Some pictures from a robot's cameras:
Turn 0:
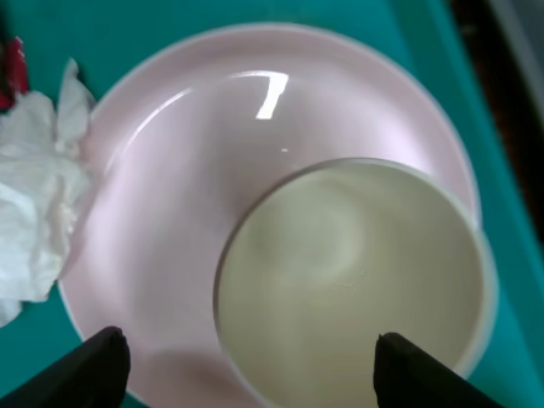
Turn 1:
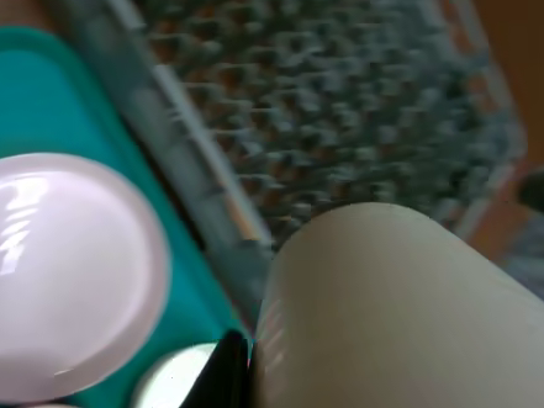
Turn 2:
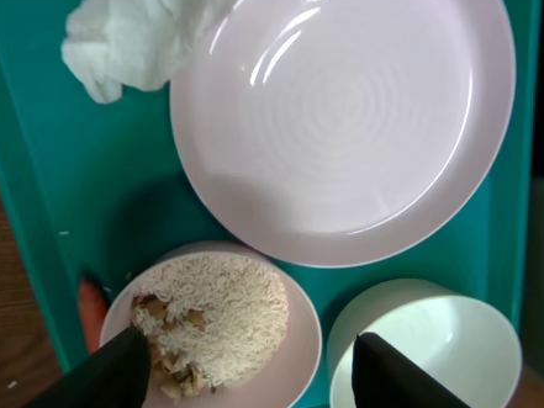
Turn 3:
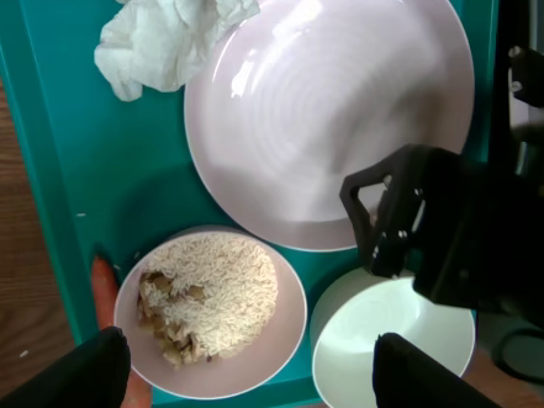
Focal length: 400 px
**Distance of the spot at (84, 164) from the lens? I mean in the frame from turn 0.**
161 mm

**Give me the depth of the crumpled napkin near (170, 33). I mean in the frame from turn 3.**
211 mm

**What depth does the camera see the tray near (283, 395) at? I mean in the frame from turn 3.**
320 mm

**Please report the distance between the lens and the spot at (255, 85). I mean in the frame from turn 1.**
440 mm

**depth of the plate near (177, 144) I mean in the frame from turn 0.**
183 mm

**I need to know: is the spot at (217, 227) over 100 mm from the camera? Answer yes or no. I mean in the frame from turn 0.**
Yes

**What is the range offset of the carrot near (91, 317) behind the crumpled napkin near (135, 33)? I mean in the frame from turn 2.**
54 mm

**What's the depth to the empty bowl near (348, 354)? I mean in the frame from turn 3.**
311 mm

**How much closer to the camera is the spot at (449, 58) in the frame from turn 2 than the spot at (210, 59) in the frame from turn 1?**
178 mm

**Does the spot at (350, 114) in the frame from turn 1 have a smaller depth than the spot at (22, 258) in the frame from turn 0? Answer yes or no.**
No

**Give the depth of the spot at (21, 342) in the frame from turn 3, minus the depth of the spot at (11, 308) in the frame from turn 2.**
37 mm

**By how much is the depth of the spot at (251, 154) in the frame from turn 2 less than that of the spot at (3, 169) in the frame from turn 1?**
60 mm

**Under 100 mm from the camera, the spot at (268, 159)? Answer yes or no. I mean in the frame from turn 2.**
No

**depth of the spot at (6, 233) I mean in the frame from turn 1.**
296 mm

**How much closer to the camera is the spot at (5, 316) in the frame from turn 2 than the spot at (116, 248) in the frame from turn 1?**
101 mm

